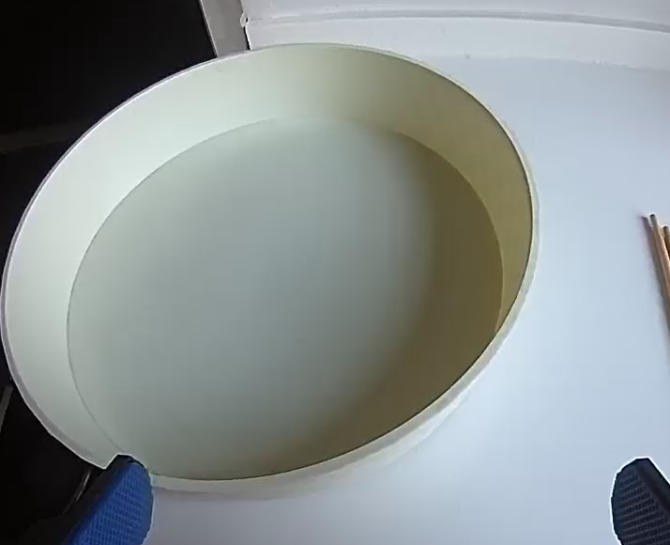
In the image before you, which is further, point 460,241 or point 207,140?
point 207,140

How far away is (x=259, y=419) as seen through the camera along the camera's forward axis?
10.95 inches

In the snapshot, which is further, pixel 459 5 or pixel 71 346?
pixel 459 5

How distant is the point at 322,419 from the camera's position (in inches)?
10.79

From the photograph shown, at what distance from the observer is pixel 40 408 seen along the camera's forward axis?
23.1 centimetres

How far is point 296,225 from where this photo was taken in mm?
348

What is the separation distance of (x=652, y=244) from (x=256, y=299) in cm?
25.4

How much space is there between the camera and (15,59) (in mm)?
427

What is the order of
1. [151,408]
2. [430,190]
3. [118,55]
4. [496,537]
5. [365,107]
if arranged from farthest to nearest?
[118,55]
[365,107]
[430,190]
[151,408]
[496,537]

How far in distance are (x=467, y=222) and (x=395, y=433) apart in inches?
6.49

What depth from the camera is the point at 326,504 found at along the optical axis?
0.272m

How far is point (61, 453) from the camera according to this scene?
12.14 inches

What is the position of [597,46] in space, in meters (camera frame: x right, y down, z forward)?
(0.226, -0.202, 0.443)

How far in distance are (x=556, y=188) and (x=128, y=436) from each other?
12.31 inches

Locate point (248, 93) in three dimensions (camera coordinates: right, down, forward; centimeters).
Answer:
(-6.2, -12.6, 39.1)

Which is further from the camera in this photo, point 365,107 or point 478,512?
point 365,107

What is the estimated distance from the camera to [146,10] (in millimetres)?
389

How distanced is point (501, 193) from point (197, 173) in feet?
0.672

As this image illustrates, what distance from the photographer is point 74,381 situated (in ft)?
0.997

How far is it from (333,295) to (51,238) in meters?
0.181

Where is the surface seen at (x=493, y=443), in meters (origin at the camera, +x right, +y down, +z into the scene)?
(0.081, 0.088, 0.279)

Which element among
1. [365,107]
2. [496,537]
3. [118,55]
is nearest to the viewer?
[496,537]

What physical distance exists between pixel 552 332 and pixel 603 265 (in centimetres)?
6.2
